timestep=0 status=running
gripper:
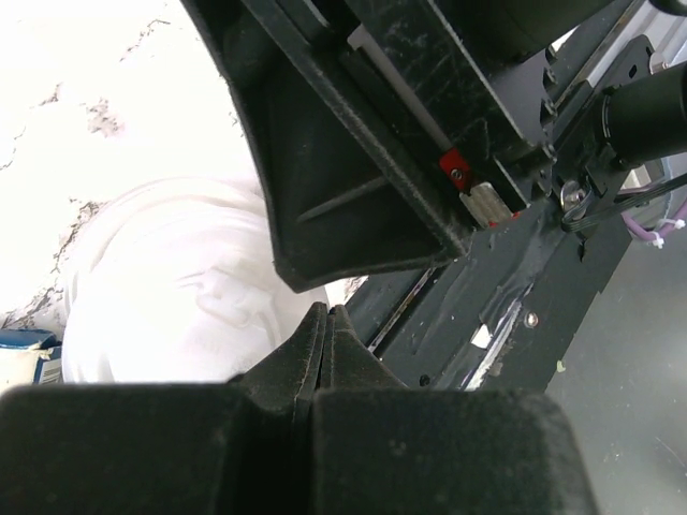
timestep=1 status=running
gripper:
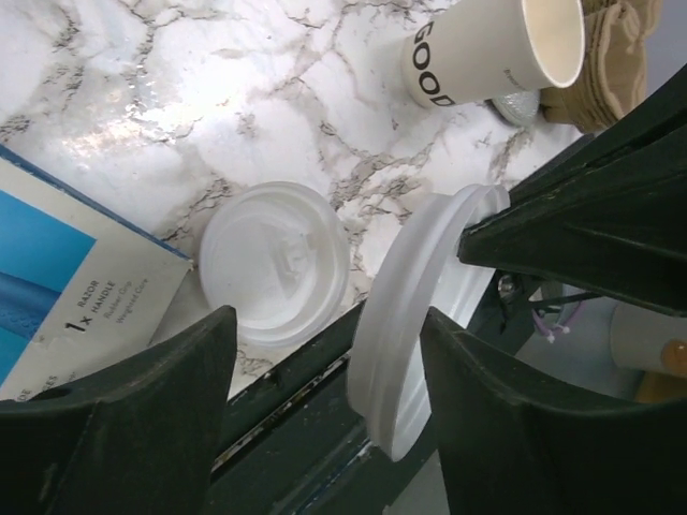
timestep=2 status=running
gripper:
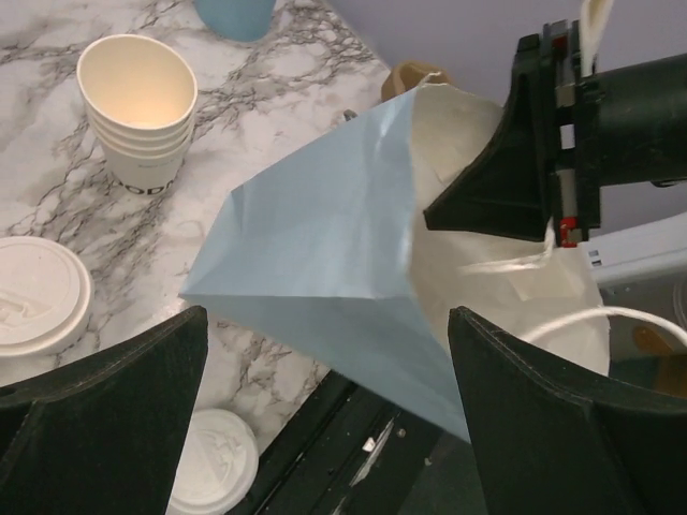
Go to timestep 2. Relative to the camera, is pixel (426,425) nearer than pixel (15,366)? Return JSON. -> {"value": false}
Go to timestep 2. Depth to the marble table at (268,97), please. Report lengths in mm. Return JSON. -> {"value_mm": 578}
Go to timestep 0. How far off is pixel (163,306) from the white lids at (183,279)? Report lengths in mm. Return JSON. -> {"value_mm": 14}
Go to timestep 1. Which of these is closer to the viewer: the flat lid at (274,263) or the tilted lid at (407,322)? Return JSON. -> {"value": "tilted lid"}
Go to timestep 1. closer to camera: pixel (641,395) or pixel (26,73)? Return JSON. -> {"value": "pixel (26,73)"}
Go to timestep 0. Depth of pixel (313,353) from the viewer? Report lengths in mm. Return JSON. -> {"value_mm": 99}
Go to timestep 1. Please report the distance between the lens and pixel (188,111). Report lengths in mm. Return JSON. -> {"value_mm": 230}
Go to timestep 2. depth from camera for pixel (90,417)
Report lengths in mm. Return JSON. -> {"value_mm": 80}
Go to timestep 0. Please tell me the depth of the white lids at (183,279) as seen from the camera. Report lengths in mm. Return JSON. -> {"value_mm": 182}
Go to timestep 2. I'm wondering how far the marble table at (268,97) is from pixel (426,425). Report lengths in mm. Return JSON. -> {"value_mm": 478}
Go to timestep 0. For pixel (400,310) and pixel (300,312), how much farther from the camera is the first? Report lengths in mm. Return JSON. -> {"value_mm": 53}
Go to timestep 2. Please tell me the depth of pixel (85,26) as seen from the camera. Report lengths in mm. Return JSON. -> {"value_mm": 503}
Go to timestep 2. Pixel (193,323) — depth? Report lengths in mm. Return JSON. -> {"value_mm": 133}
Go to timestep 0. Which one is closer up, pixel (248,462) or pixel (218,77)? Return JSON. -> {"value": "pixel (248,462)"}
